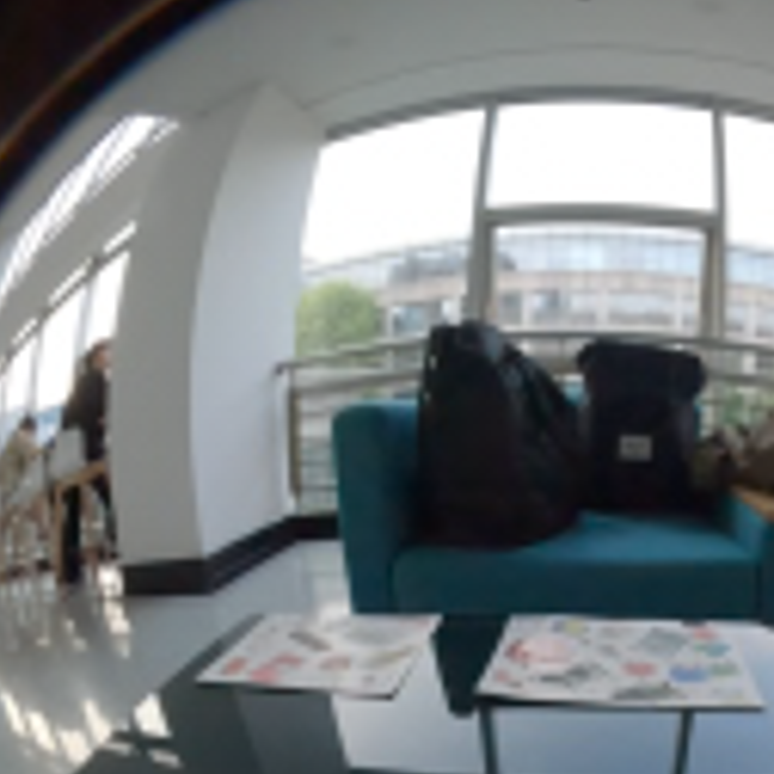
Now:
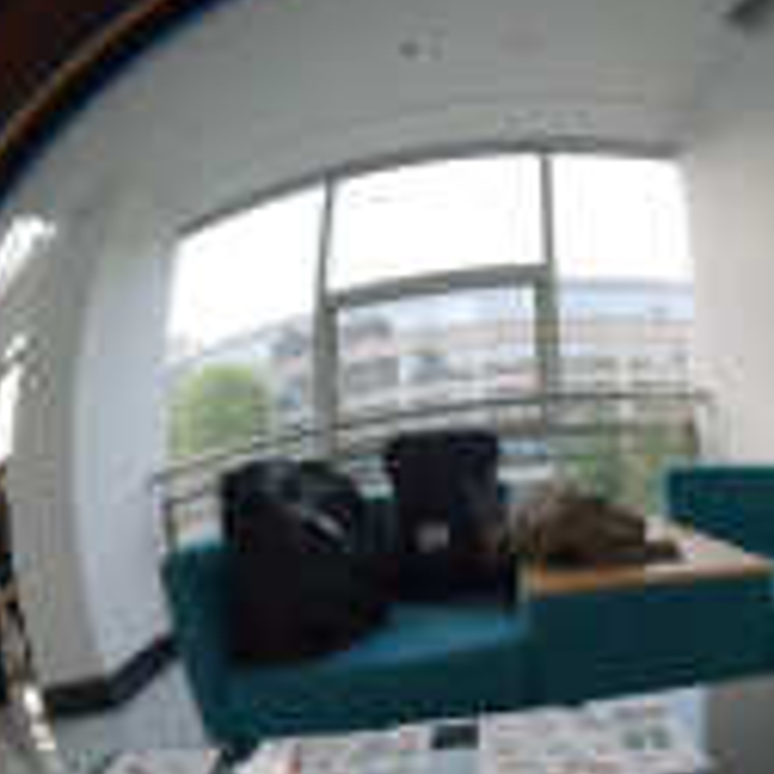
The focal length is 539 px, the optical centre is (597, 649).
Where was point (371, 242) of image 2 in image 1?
[536, 167]
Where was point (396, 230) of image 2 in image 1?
[562, 159]
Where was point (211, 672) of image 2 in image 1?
[376, 548]
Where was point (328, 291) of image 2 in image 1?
[488, 207]
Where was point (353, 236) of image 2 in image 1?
[515, 159]
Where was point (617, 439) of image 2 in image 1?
out of view
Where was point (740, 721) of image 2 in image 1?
out of view
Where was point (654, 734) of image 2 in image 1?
out of view
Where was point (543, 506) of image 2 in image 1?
out of view
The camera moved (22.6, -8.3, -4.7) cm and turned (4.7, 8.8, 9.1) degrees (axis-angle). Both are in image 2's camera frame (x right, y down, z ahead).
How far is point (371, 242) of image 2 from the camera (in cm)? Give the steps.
Match in image 1: (536, 167)
Lens distortion: too large to triangulate
Depth by eye: about 222.7 cm
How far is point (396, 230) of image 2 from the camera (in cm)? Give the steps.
Match in image 1: (562, 159)
Lens distortion: too large to triangulate
Depth by eye: about 222.6 cm
